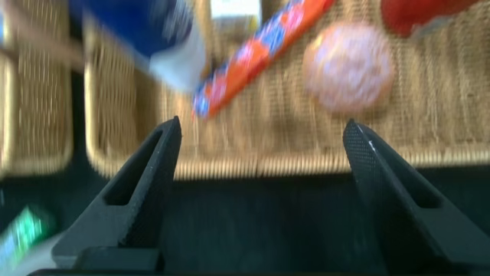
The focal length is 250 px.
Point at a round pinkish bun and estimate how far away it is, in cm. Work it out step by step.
Location: (350, 66)
Edge pixels: (348, 21), (348, 113)
Apparent size = 113 - 21 = 92 px
True size ≈ 7.2 cm
Distance from the camera = focal length × true size / apparent size = 250 × 7.2 / 92 = 19.6 cm
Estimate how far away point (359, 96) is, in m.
0.190
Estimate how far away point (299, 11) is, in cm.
22.5
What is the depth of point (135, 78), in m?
0.252
